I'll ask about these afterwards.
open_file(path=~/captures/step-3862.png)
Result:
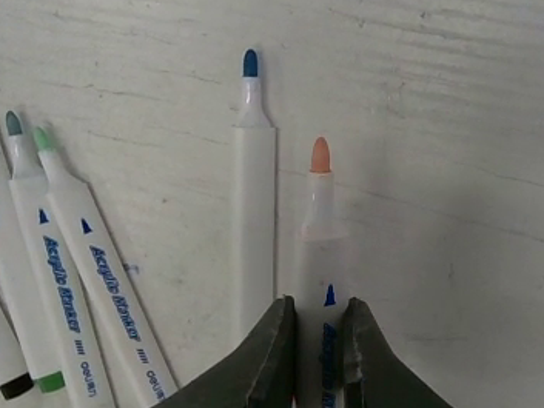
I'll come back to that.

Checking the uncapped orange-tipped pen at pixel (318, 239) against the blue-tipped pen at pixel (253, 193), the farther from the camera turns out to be the blue-tipped pen.
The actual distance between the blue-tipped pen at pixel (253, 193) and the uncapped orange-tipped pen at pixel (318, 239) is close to 5.3 centimetres.
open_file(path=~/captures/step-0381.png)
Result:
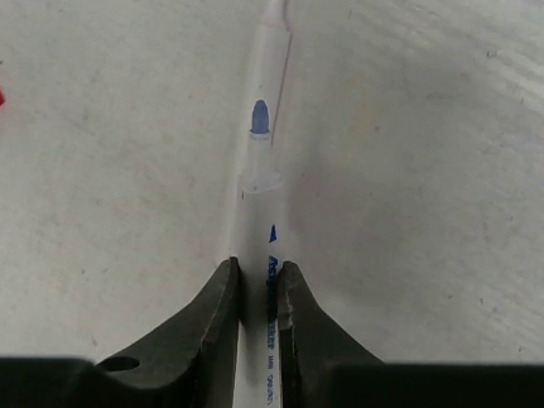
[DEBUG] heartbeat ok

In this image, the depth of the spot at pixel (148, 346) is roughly 8.5 centimetres.
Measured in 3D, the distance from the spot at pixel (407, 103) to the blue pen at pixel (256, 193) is 6.0 centimetres.
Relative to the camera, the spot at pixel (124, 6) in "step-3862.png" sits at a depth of 18.5 centimetres.
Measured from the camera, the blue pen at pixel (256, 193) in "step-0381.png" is 14.2 centimetres away.
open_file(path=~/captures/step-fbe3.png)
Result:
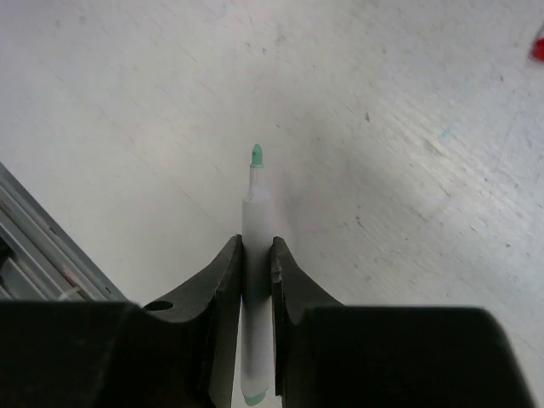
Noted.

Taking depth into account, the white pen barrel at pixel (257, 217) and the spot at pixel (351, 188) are 7.3 centimetres apart.
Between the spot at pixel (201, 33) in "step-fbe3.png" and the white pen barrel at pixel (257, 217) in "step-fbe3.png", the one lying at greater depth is the spot at pixel (201, 33) in "step-fbe3.png".
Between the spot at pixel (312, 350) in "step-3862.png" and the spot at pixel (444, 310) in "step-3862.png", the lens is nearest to the spot at pixel (312, 350) in "step-3862.png".
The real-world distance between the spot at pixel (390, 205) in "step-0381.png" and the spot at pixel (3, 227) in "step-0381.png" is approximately 17.4 centimetres.
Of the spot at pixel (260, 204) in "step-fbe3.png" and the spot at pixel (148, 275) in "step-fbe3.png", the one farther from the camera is the spot at pixel (148, 275) in "step-fbe3.png".
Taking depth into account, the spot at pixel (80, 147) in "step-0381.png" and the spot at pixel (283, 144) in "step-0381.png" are 8.7 centimetres apart.
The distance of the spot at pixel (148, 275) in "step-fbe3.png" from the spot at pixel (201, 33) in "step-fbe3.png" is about 16.4 centimetres.
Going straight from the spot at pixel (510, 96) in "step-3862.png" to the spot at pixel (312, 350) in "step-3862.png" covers 8.0 centimetres.
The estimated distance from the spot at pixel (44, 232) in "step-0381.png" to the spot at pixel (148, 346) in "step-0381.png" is 15.8 centimetres.
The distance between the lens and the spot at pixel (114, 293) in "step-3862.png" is 19.7 centimetres.
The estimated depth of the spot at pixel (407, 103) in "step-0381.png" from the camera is 16.1 centimetres.
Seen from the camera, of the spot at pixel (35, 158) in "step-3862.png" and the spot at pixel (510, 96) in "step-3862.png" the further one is the spot at pixel (35, 158) in "step-3862.png".
